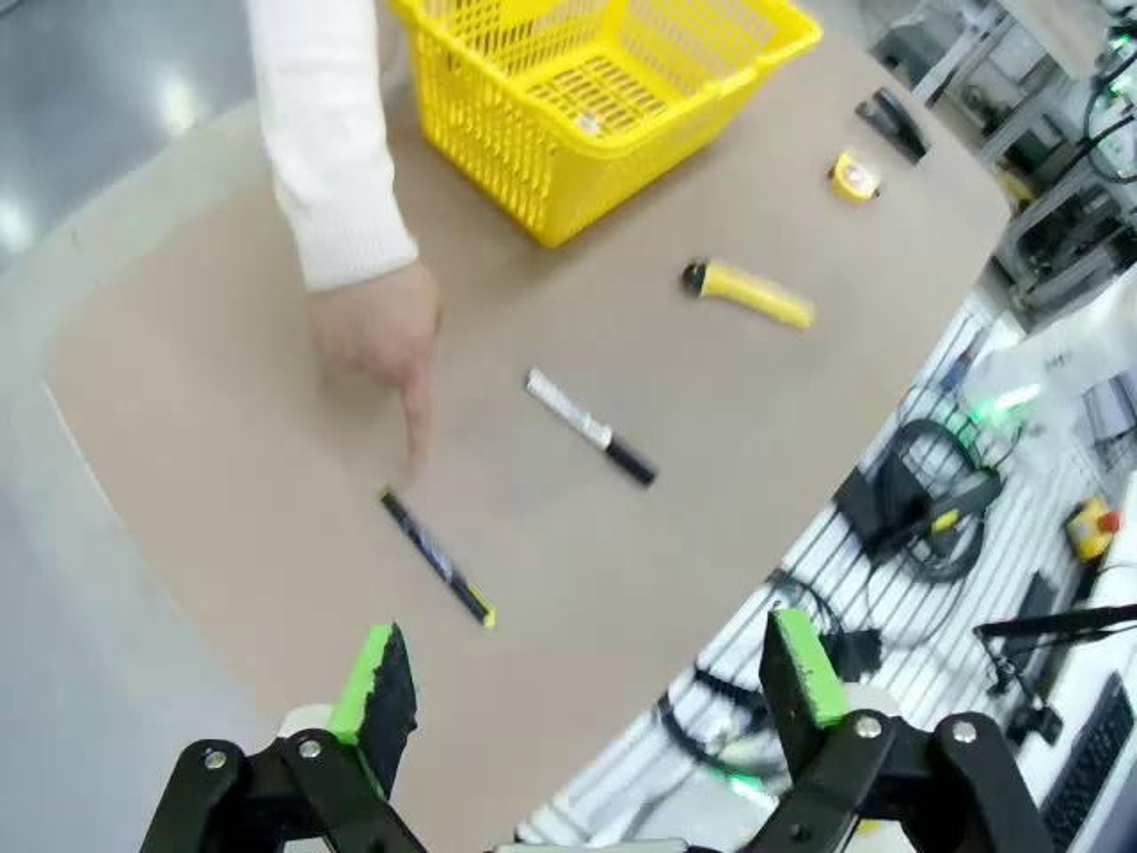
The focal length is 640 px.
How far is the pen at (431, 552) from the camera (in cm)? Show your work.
True span ~ 13.4 cm
Opposite edges: (379, 492), (495, 625)
Apparent span = sqrt((495 - 379)**2 + (625 - 492)**2) = 176 px
Distance from the camera = focal length * true span / apparent span = 640 * 13.4 / 176 = 48.7 cm
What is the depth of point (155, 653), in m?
1.15
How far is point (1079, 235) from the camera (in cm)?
210.4
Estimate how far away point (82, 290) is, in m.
1.30
